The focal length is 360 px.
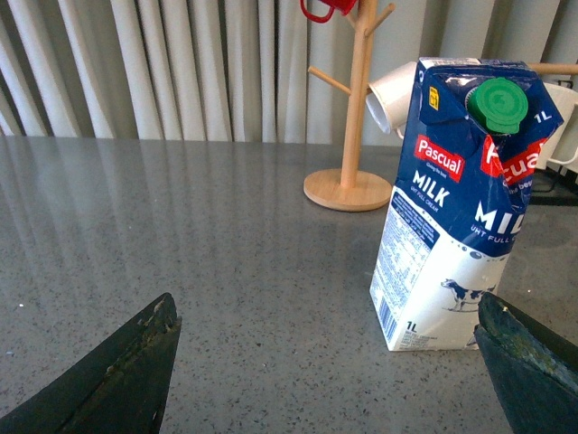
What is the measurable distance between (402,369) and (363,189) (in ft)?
0.956

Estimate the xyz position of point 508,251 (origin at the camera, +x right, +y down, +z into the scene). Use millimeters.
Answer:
(127, 17, 207)

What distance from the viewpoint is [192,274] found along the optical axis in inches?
13.93

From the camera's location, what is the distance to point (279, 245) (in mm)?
405

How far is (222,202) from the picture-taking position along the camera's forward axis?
0.496 meters

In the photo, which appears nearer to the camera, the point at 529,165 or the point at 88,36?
the point at 529,165

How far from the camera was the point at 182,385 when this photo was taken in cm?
24.6

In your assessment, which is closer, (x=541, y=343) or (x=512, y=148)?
(x=541, y=343)

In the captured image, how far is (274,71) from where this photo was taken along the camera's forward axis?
0.658m

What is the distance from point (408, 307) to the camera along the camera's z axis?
0.851ft

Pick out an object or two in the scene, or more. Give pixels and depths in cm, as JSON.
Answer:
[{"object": "milk", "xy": [456, 198], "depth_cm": 21.7}]

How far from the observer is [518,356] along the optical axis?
82 millimetres

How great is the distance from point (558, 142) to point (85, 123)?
0.819m

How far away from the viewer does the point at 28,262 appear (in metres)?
0.359

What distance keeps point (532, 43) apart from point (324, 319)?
0.631m

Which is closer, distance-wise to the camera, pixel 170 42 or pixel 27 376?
pixel 27 376

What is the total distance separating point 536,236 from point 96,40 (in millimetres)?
767

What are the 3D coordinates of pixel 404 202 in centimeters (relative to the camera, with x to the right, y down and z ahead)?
(8.7, -1.5, 27.2)
